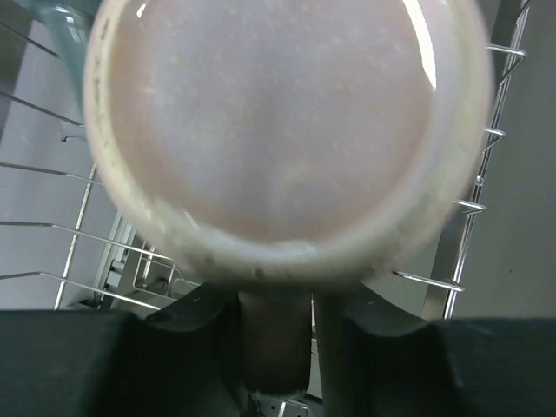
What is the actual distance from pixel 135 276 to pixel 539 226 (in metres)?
0.617

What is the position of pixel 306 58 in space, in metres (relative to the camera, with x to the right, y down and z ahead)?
(0.006, -0.039, 0.087)

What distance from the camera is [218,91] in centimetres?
8.7

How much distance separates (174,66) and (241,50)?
0.018m

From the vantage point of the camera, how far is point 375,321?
0.227ft

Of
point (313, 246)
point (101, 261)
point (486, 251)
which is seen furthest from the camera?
point (101, 261)

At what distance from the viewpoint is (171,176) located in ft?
0.283

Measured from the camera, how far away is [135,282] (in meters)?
0.539

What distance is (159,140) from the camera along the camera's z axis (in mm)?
87

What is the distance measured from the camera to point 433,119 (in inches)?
3.26

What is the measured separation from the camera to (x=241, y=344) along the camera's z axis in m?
0.099

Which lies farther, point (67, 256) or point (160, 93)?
point (67, 256)

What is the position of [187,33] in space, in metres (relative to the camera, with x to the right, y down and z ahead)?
(-0.024, -0.045, 0.085)

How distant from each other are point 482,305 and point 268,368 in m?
0.499

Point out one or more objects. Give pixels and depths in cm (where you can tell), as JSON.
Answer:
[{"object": "dish rack", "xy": [473, 207]}, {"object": "pink mug", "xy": [278, 130], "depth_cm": 8.6}]

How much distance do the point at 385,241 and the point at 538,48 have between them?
60.1 centimetres

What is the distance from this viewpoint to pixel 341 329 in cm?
7.0

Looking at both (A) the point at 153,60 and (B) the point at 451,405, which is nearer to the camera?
(B) the point at 451,405
